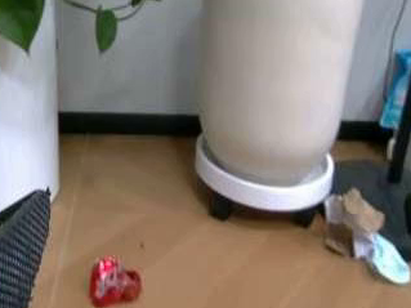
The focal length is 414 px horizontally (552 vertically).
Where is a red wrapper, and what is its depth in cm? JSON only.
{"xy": [115, 282], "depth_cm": 86.6}
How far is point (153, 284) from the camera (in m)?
0.933
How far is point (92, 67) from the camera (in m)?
1.444
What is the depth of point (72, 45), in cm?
141.4
